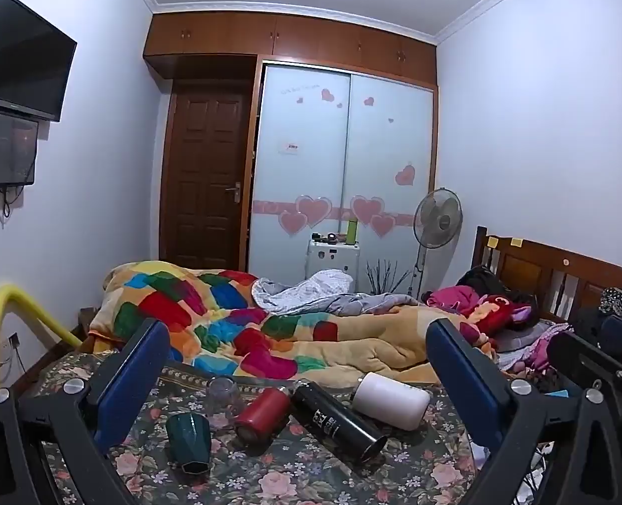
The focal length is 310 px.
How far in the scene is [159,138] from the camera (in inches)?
102.51

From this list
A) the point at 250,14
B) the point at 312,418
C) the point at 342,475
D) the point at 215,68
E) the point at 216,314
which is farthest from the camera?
the point at 215,68

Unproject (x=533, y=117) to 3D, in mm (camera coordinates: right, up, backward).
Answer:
(1222, 702, -1214)

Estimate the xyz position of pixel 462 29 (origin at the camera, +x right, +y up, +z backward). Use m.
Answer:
(1.232, 1.730, -1.721)

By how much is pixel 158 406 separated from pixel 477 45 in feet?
8.463

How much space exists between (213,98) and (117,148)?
3.817ft

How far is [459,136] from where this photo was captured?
201.7 cm

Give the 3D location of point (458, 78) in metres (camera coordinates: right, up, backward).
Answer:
(1.174, 1.339, -1.916)

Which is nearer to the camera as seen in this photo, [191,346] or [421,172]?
[191,346]

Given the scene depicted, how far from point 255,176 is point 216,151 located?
2.485ft

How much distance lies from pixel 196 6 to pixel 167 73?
2.512ft

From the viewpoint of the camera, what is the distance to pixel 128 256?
2.281m

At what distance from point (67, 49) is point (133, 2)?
1006mm

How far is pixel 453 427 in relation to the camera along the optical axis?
0.535 metres

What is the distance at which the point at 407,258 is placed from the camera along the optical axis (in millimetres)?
2509

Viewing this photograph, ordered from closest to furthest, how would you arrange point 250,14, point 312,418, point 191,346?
point 312,418 < point 191,346 < point 250,14

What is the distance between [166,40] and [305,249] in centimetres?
211.4

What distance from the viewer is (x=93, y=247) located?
1675 mm

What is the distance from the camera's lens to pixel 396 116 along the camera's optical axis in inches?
89.94

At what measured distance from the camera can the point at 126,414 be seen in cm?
7.3

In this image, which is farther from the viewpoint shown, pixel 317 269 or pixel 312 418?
pixel 317 269

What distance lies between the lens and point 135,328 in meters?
0.780

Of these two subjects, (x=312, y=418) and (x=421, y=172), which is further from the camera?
(x=421, y=172)
